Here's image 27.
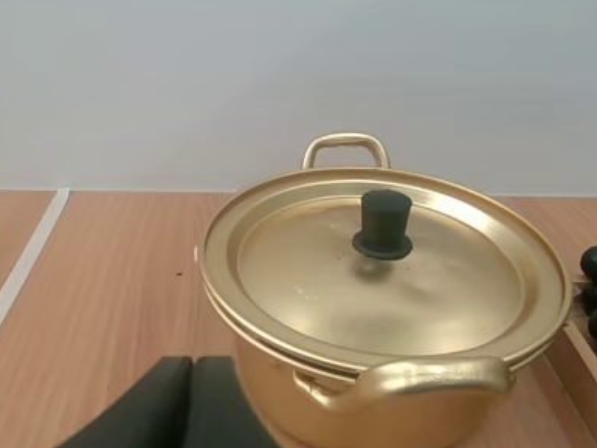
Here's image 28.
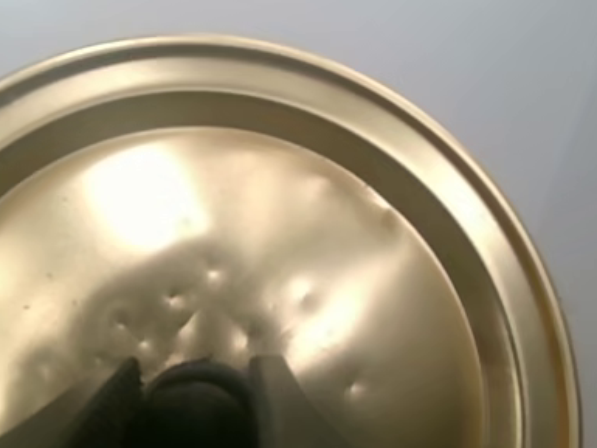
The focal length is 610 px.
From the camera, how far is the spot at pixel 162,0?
About 44.3 cm
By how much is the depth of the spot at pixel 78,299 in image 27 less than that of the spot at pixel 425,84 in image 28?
15.7 cm
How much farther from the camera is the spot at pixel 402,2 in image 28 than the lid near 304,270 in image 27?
23.0 cm
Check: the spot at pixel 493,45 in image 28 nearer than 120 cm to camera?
Yes
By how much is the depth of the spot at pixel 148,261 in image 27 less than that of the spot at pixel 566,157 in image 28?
16.7 cm
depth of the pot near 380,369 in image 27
About 20.2 cm
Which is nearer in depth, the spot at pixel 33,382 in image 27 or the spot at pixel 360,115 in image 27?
The spot at pixel 33,382 in image 27
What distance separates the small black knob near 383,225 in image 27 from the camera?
About 27.5 cm
